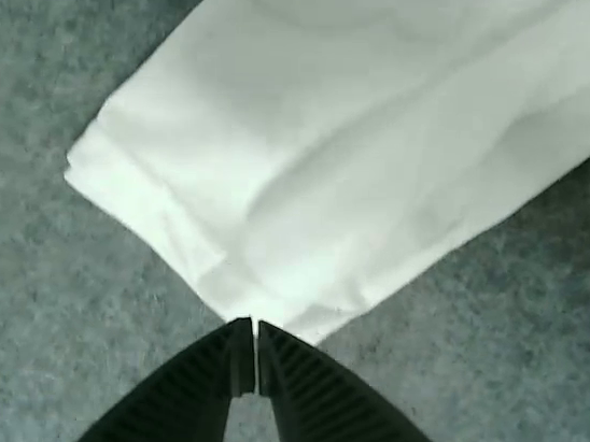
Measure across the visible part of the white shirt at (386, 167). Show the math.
Actual size: about 20.3 cm
Opposite edges: (68, 167), (574, 167)
Size in the image = 574 - 68 = 506 px
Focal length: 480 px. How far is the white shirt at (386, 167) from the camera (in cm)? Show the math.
Distance from the camera = focal length * actual size / size in the image = 480 * 20.3 / 506 = 19.3 cm
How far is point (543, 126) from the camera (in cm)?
18.1
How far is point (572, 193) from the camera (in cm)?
18.8
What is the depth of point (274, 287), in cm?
21.4
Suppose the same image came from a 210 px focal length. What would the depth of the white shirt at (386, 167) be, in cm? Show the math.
Distance from the camera = focal length * actual size / size in the image = 210 * 20.3 / 506 = 8.4 cm
